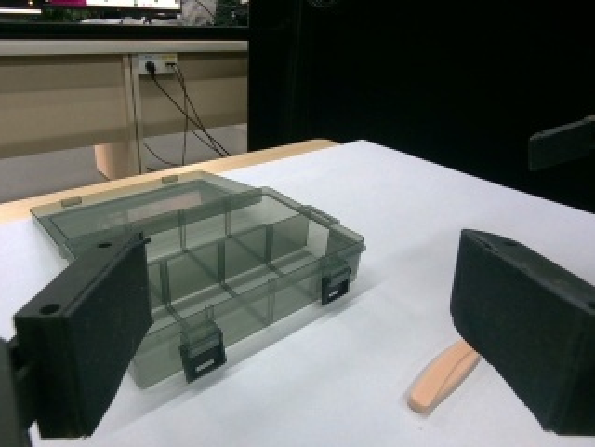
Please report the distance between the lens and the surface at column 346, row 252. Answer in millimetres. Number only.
313

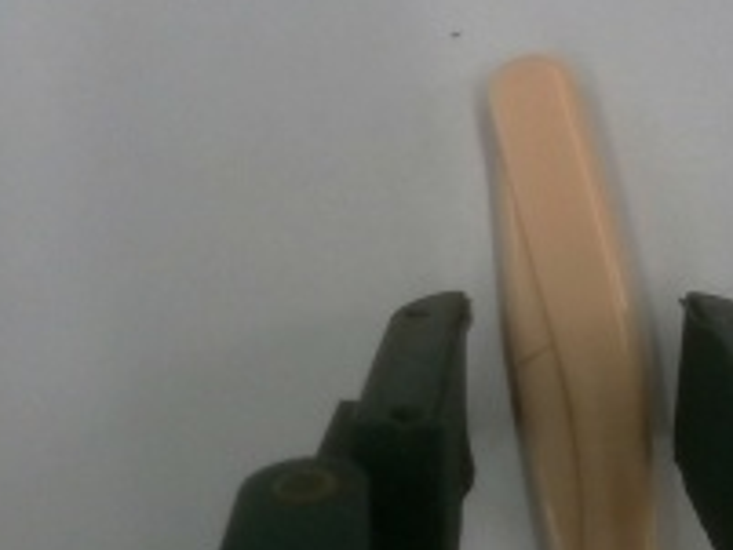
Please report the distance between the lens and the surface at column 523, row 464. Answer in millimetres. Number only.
111

